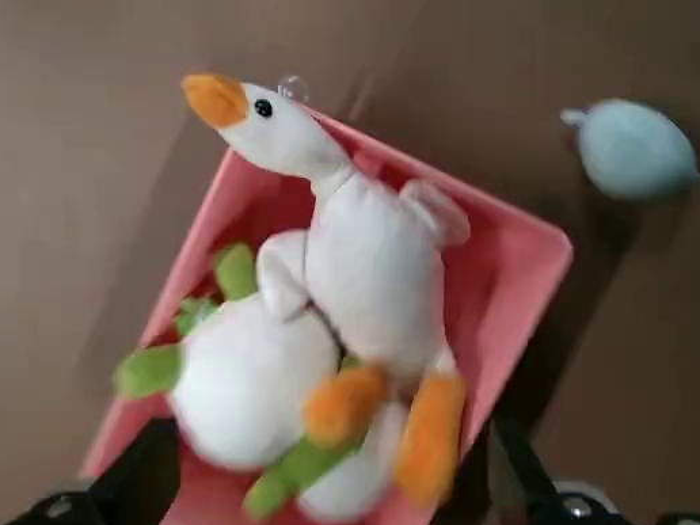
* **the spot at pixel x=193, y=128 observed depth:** 45.1 cm.
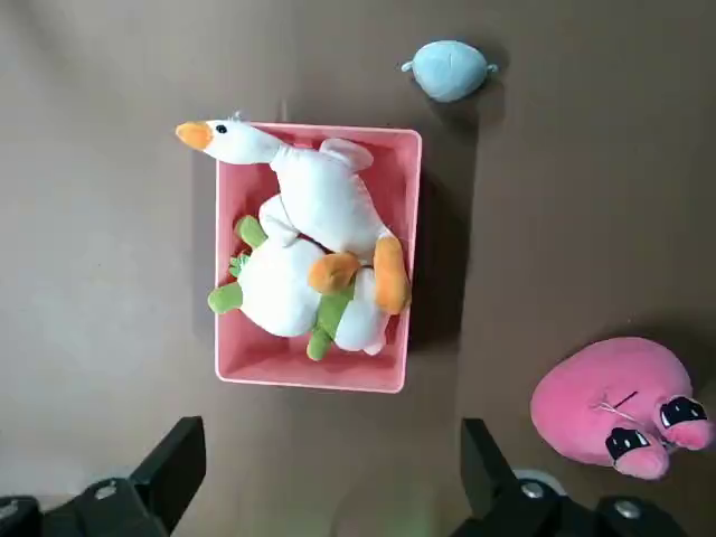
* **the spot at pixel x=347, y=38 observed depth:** 57.9 cm.
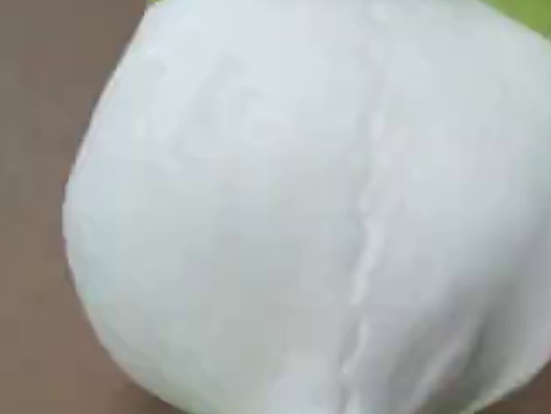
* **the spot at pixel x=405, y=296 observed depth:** 12.3 cm.
